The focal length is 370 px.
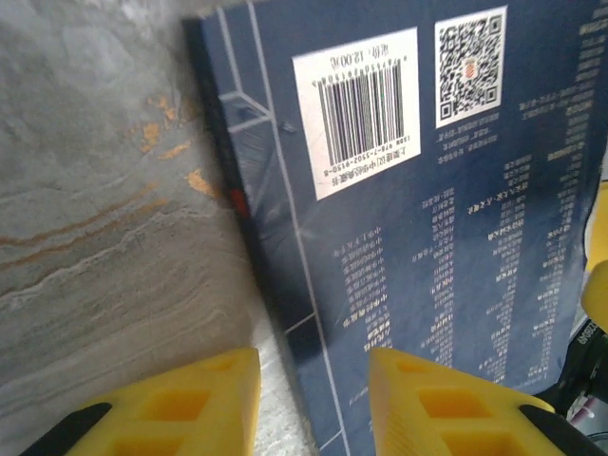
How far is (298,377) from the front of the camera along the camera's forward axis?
0.327 ft

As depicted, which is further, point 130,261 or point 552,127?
point 552,127

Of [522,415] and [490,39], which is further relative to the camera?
[490,39]

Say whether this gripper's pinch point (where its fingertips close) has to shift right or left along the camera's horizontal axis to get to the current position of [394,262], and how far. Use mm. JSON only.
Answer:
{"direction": "right", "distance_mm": 23}

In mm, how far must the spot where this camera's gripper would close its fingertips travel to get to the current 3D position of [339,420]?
33

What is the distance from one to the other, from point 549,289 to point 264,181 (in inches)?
5.58

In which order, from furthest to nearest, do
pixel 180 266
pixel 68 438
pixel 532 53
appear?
pixel 532 53
pixel 180 266
pixel 68 438

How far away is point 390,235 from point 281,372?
49 millimetres

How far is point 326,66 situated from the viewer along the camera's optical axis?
0.074 meters

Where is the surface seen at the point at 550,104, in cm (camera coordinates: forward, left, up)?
(11.5, -7.6, 3.9)

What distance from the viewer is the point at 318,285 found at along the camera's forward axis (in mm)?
92

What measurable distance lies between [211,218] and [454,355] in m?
0.111

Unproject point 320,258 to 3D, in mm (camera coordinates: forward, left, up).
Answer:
(89, -3, -7)

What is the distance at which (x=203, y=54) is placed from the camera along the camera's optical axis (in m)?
0.063

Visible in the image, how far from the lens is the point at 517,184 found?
12.2 cm

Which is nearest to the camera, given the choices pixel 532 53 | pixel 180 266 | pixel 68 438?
pixel 68 438

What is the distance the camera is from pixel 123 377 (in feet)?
0.253

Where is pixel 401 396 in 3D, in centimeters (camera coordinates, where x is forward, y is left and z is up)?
(6.7, -1.7, -3.0)

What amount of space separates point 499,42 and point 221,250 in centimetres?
8.9

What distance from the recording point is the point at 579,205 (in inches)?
5.71

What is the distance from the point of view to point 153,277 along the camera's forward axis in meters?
0.075

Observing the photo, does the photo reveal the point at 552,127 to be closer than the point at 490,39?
No

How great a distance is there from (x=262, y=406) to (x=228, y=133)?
0.251ft

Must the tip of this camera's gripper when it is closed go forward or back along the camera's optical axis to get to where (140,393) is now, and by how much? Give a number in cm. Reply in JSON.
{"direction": "back", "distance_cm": 2.5}

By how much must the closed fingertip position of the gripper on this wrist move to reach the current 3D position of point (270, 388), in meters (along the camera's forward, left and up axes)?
(0.011, 0.012, -0.010)

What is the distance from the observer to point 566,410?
0.313m

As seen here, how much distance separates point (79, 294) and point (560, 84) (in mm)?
140
